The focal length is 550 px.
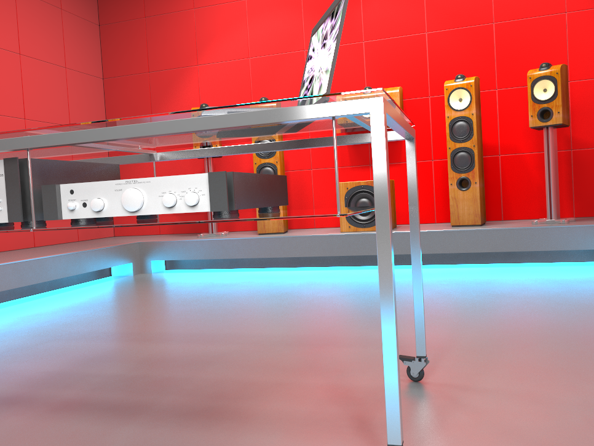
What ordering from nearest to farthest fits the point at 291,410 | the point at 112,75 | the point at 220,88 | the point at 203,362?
the point at 291,410
the point at 203,362
the point at 220,88
the point at 112,75

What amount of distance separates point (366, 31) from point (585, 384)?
3603 mm

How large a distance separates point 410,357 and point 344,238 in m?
2.28

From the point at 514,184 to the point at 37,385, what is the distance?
11.7ft

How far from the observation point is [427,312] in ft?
7.56

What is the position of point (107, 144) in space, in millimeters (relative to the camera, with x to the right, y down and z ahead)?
(-508, -209, 1464)

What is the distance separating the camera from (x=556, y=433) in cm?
112

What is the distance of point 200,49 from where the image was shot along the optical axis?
191 inches

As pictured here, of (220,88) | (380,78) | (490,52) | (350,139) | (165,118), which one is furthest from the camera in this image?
(220,88)

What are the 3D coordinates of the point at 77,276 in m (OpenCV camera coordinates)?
(-1.55, 0.38, 3.88)

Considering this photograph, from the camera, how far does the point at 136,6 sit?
5022 mm

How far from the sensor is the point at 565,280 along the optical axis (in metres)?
2.85

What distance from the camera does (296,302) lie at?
106 inches

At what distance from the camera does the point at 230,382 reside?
156 centimetres

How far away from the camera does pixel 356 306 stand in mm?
2511

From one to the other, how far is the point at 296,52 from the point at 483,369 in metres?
3.60

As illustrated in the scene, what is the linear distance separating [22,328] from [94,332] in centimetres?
42

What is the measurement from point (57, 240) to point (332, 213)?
405 cm

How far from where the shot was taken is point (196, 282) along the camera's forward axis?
3.62 metres

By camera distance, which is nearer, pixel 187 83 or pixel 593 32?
pixel 593 32

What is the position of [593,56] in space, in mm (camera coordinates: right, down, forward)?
(2140, -1200, 3911)

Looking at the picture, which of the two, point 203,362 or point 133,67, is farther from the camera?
point 133,67
